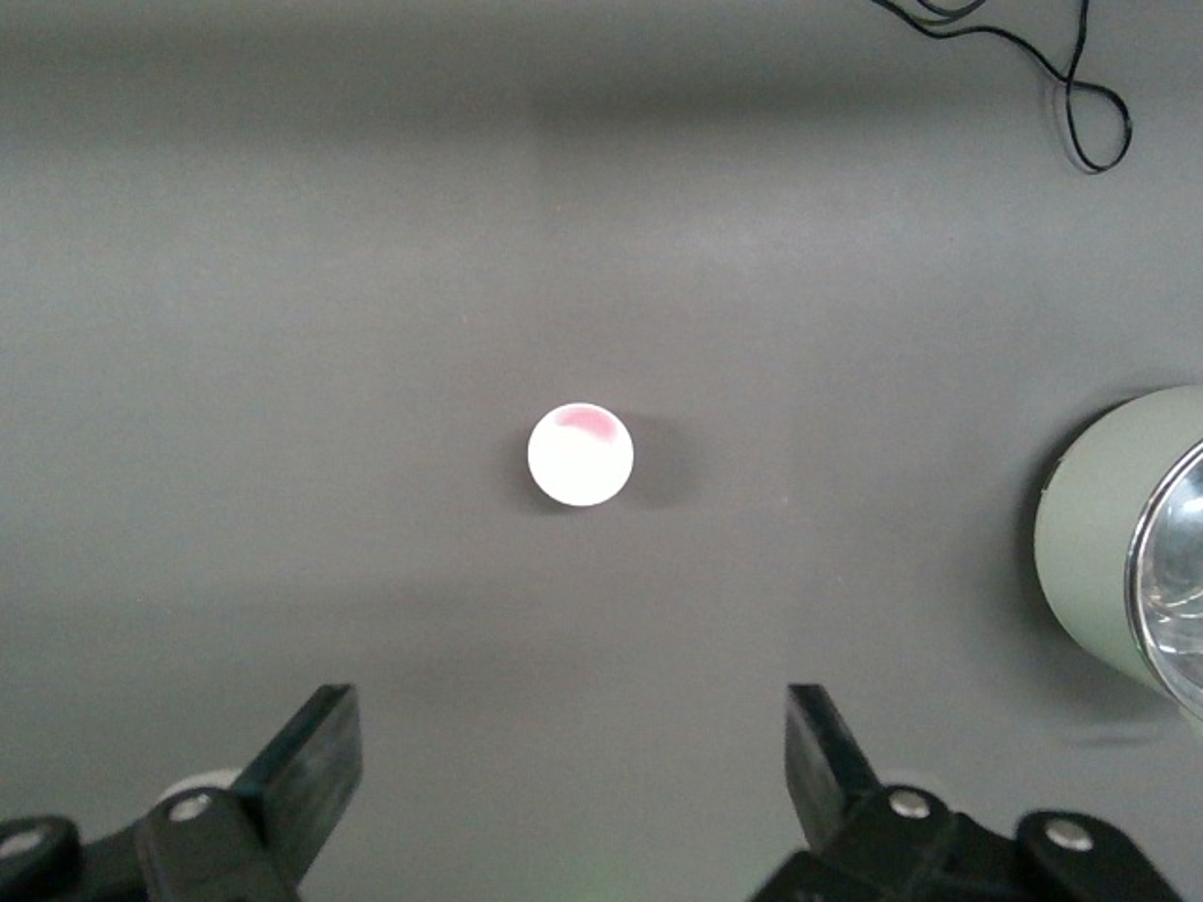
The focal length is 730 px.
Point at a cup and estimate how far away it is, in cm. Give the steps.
Pixel: (579, 455)
Edge pixels: (527, 454), (634, 454)
Span in pixels = 634 - 527 = 107 px
True span ≈ 8.3 cm
Depth = focal length · true span / span in pixels = 730 · 8.3 / 107 = 56.6 cm
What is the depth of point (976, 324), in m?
0.599
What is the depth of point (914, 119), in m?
0.578
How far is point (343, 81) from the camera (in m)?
0.580
